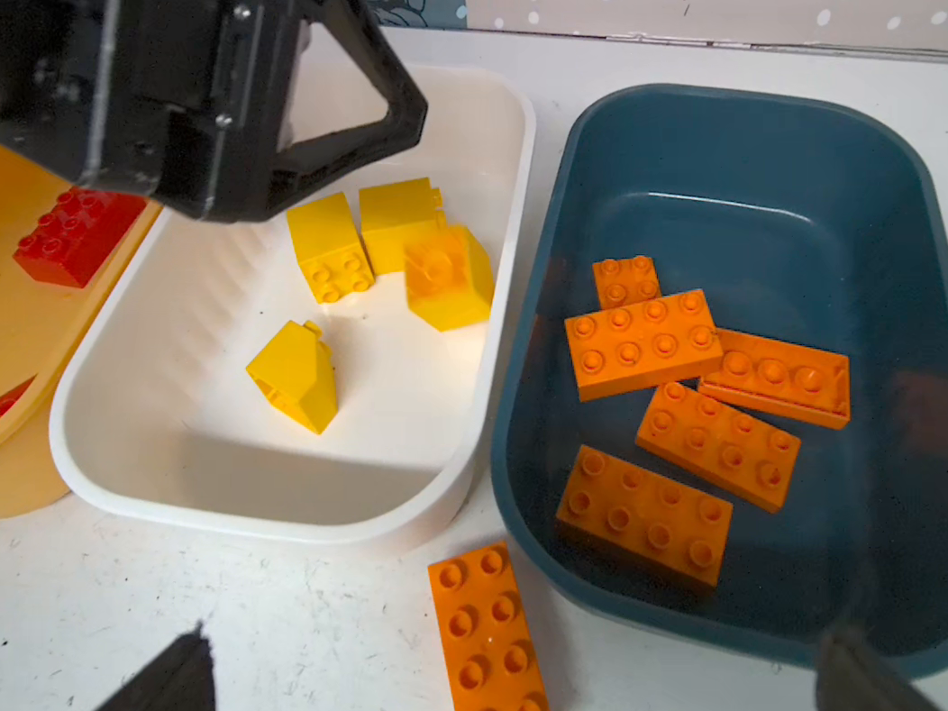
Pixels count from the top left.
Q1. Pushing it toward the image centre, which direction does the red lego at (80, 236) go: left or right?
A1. Right

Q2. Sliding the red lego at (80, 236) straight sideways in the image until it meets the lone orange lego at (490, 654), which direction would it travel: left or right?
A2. Right

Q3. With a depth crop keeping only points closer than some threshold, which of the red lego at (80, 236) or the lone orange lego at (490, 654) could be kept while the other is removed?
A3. The lone orange lego

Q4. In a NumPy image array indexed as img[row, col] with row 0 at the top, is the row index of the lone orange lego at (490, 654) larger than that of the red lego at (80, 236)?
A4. Yes

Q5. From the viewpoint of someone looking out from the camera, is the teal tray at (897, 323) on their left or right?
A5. Right

